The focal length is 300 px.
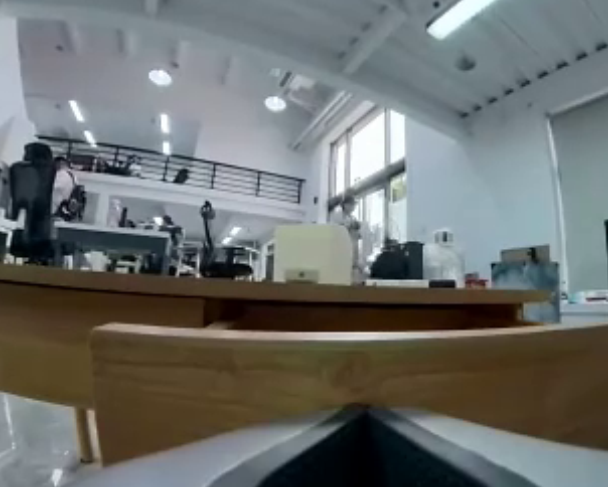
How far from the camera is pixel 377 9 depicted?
2317mm

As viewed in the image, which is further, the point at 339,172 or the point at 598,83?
the point at 339,172

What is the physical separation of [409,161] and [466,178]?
1.29 m

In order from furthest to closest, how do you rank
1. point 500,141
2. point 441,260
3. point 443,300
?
1. point 500,141
2. point 441,260
3. point 443,300

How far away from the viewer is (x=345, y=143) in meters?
6.77

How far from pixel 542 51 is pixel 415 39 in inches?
53.40

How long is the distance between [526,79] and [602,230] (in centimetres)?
194.9

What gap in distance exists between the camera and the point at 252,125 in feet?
21.26

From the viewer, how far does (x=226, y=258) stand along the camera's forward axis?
3.47 m

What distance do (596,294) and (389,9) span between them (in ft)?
11.00

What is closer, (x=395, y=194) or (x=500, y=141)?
(x=500, y=141)

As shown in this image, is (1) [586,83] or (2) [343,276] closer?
(2) [343,276]

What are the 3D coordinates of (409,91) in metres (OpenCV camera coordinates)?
(1.225, -1.878, 3.356)

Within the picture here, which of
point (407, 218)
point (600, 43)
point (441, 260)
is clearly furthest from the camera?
point (407, 218)

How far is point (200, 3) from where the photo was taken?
240.6cm

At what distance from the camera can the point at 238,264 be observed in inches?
134.02

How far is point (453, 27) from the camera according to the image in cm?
196.8

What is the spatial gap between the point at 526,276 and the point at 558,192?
119.1 centimetres

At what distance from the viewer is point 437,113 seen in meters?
3.54

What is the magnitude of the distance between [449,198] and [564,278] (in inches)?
75.95

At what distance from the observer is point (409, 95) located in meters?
3.35

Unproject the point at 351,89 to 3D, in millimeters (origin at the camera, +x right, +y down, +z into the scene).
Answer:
(476, -1713, 3165)

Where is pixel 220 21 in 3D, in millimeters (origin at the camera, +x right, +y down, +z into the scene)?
(-844, -2053, 2531)
